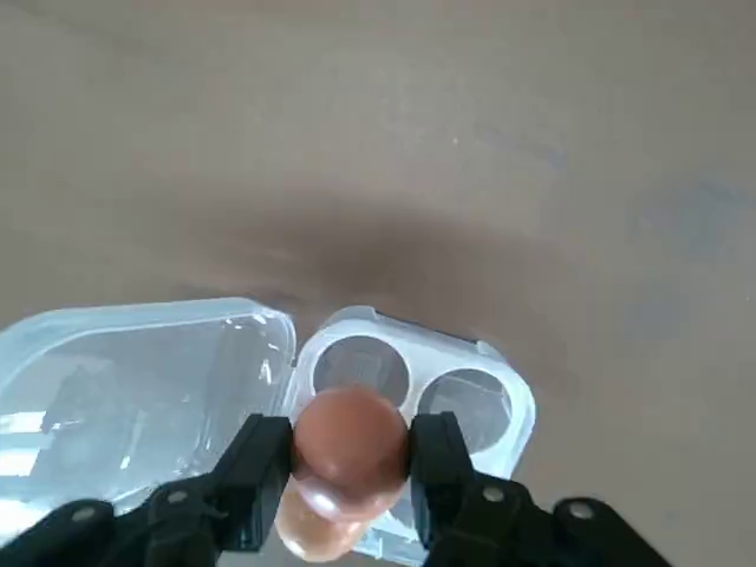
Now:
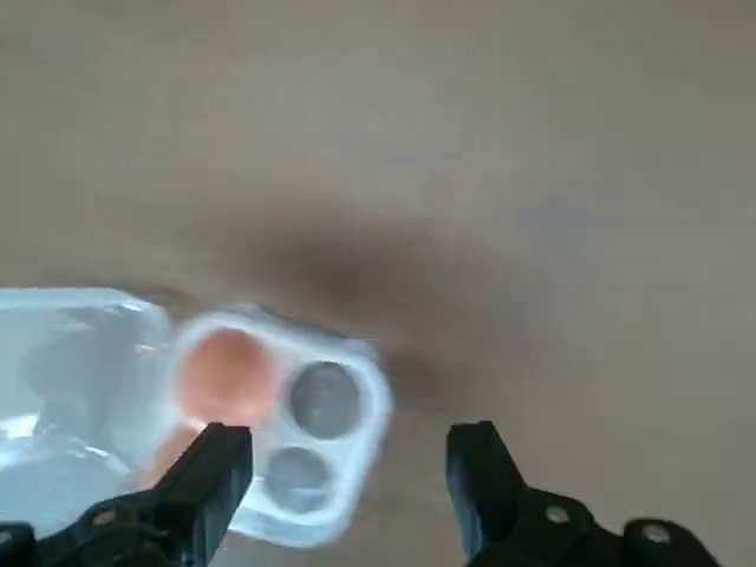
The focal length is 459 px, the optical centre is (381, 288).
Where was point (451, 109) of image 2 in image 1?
[590, 82]
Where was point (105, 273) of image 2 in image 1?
[206, 279]
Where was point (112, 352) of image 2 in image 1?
[231, 366]
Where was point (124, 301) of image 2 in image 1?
[251, 311]
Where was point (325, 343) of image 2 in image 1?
[458, 347]
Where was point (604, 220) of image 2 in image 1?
out of view
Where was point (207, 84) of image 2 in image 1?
[317, 65]
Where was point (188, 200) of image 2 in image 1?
[296, 195]
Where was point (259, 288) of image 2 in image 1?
[374, 289]
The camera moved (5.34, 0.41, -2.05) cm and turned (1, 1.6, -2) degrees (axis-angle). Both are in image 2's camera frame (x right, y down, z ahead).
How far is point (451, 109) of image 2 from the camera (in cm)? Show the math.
Same point in image 1: (590, 82)
Lens distortion: small
Without the rotation = (590, 82) rotated by (-1, -1.6, 2) degrees = (580, 101)
Disparity in x = 580 − 451 = 129 px
Pixels from centre = 580 − 381 = 199 px
Depth = (focal length × move right − pixels from centre × move ahead) / disparity = (459 × 5.34 − 199 × (-2.05)) / 129 = (2451.06 − (-407.95)) / 129 = 2859.01 / 129 = 22.2 cm
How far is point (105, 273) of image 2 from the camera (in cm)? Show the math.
Same point in image 1: (206, 279)
Lens distortion: small
Without the rotation = (206, 279) rotated by (-1, -1.6, 2) degrees = (192, 281)
Disparity in x = 192 − 105 = 87 px
Pixels from centre = 192 − 381 = -189 px
Depth = (focal length × move right − pixels from centre × move ahead) / disparity = (459 × 5.34 − (-189) × (-2.05)) / 87 = (2451.06 − 387.45) / 87 = 2063.61 / 87 = 23.7 cm
